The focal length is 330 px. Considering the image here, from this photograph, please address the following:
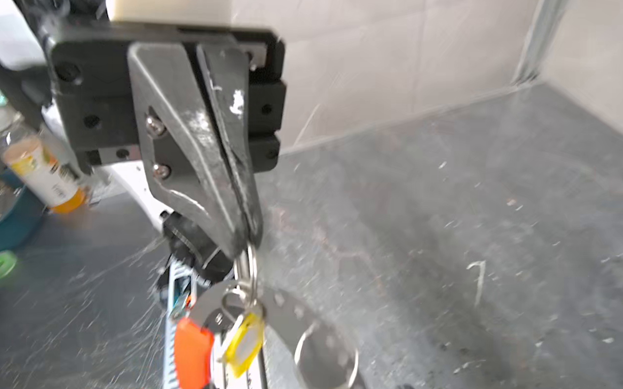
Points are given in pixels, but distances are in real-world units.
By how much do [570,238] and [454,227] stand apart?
0.524 feet

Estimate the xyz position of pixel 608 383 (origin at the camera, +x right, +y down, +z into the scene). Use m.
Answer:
(0.331, 0.198, 0.364)

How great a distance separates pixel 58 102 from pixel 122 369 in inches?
16.98

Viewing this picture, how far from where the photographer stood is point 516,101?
72.7 centimetres

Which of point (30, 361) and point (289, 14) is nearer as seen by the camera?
point (30, 361)

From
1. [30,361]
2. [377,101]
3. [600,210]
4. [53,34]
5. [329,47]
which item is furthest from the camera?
[377,101]

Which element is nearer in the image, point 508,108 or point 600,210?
point 600,210

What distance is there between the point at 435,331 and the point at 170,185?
39.5 cm

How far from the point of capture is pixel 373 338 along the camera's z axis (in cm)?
42.9

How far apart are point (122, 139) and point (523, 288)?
49.9cm

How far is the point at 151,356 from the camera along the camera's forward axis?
44.6 cm

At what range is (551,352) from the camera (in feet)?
1.286

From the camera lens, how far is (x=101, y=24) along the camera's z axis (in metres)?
0.131

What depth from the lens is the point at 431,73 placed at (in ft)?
2.533

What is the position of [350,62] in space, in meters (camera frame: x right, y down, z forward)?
(0.080, -0.258, 0.708)

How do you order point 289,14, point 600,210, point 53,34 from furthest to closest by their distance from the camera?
1. point 289,14
2. point 600,210
3. point 53,34

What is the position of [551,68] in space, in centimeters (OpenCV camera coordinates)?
(54.3, -26.5, 77.0)

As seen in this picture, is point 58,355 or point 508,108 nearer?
point 58,355

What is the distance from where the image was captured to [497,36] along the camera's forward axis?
0.755 meters

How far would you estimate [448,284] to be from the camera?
466mm

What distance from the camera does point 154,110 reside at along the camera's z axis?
131 mm

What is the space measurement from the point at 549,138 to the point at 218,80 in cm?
70.7

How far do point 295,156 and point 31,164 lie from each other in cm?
47.9
